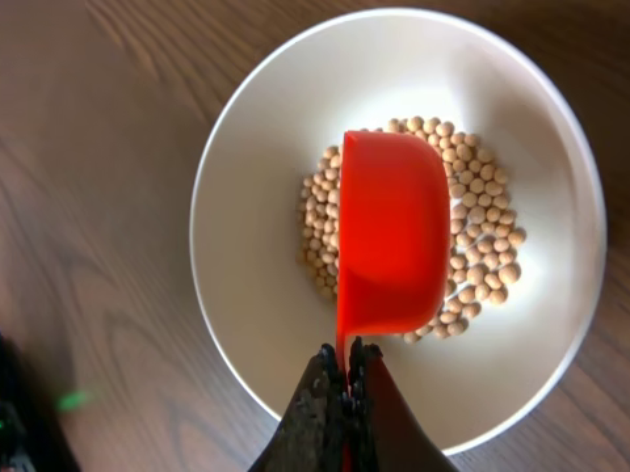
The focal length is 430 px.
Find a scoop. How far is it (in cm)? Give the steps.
Location: (394, 185)
Edge pixels: (391, 332), (397, 134)
Size in the image = sqrt((397 - 391)^2 + (332 - 134)^2) = 198 px
Real size ≈ 4.9 cm
Depth = focal length * real size / size in the image = 430 * 4.9 / 198 = 10.6 cm
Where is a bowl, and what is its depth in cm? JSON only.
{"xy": [387, 63], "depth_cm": 18.2}
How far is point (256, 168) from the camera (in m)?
0.215
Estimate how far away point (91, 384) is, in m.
0.419
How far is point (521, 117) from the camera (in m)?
0.157
